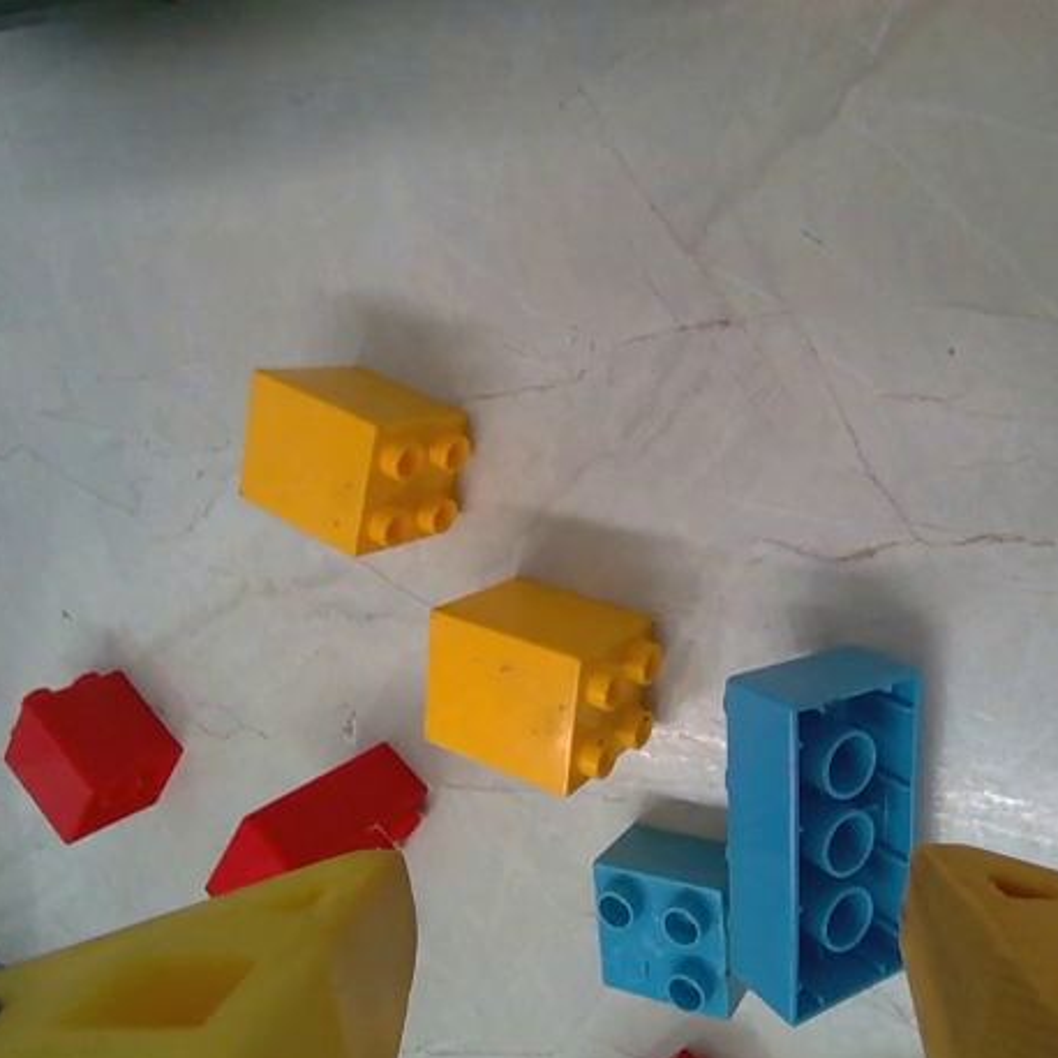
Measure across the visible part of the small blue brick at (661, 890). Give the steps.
Physical size ≈ 3.8 cm
Endpoints: (655, 828), (674, 1005)
Size in the image = sqrt((674 - 655)^2 + (1005 - 828)^2) = 178 px
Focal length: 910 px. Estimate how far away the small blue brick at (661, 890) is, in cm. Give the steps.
Distance = focal length * physical size / size in the image = 910 * 3.8 / 178 = 19.4 cm
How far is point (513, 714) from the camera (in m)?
0.189
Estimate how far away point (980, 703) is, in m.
0.174
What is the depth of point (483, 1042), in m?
0.261
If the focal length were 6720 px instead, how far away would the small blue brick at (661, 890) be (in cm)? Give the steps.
Distance = focal length * physical size / size in the image = 6720 * 3.8 / 178 = 143.5 cm
